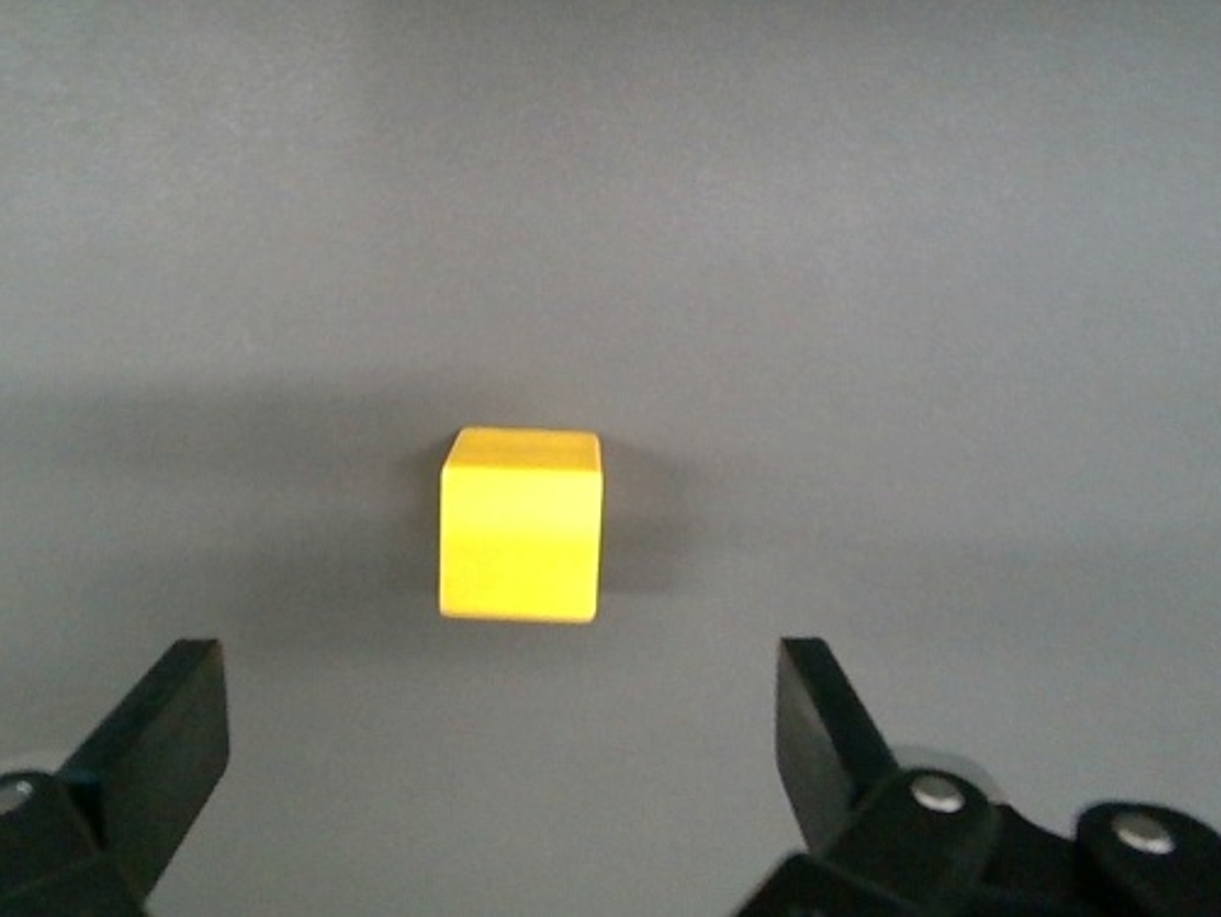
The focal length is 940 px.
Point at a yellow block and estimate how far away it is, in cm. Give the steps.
Location: (519, 487)
Endpoints: (442, 521), (600, 527)
Apparent size = sqrt((600 - 442)^2 + (527 - 521)^2) = 158 px
Actual size ≈ 4.7 cm
Distance = focal length * actual size / apparent size = 940 * 4.7 / 158 = 28.0 cm
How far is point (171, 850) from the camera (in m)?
0.130
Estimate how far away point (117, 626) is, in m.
0.353
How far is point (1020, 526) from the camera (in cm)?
34.4
